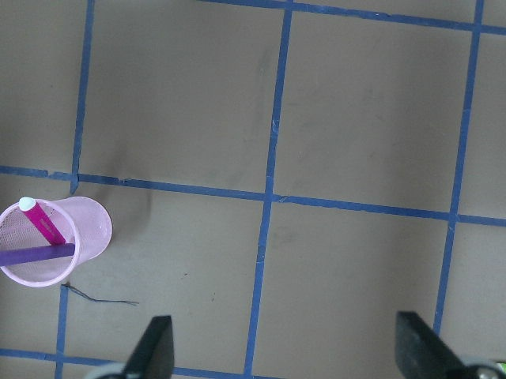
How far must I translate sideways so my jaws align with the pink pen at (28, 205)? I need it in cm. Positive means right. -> -23.2
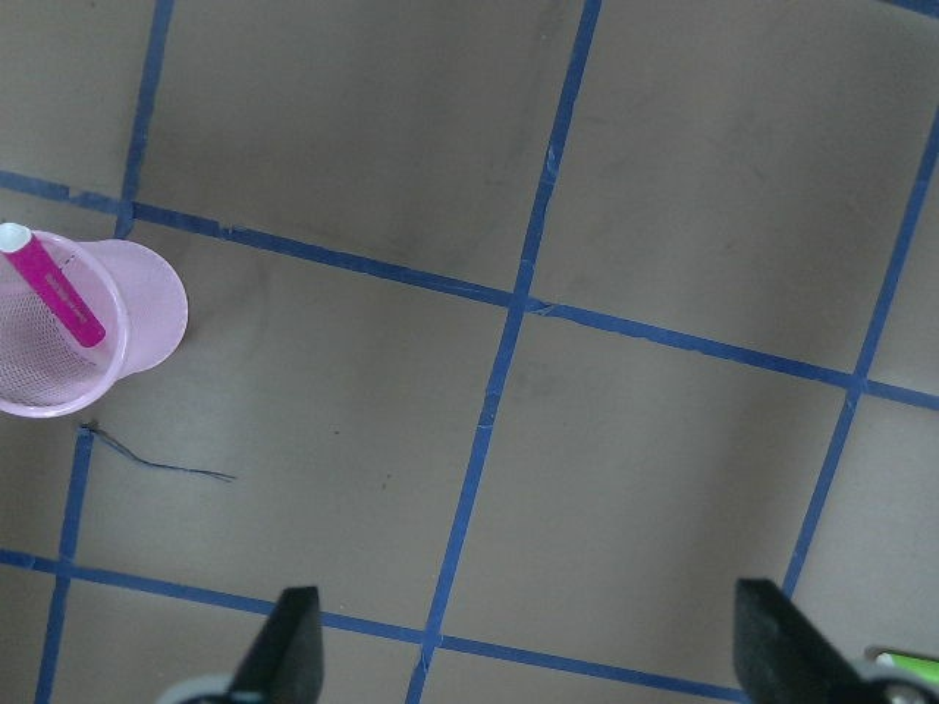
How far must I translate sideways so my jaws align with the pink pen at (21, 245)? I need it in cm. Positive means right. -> -21.2
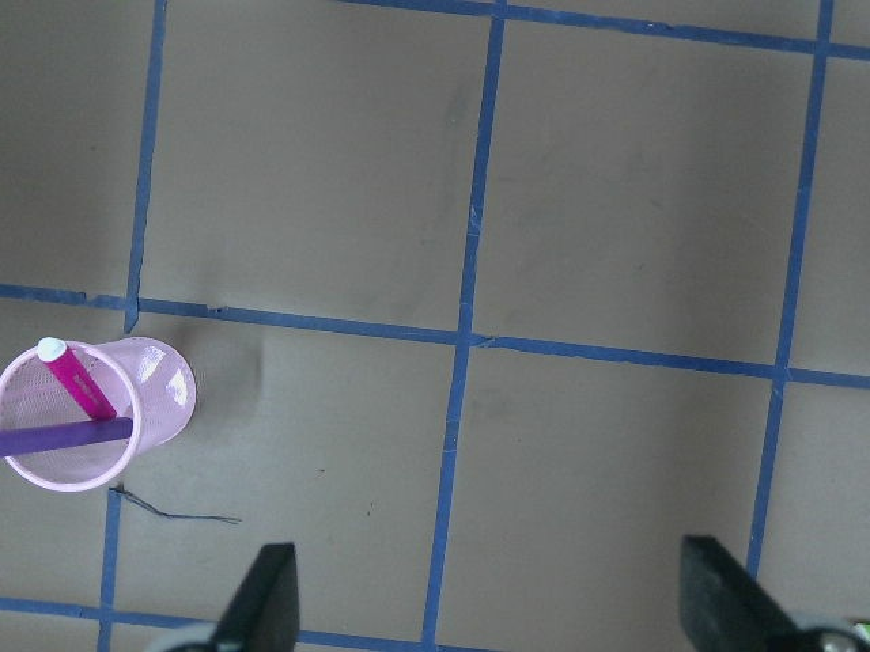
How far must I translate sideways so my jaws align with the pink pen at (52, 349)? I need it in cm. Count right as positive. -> -23.0
